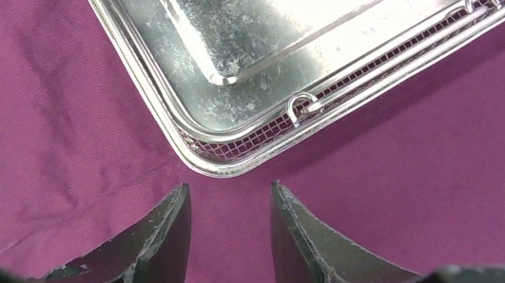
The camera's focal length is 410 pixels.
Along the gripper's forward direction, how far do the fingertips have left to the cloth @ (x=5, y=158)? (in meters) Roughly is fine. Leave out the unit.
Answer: 0.07
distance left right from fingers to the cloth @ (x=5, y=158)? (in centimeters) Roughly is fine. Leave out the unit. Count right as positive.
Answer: -14
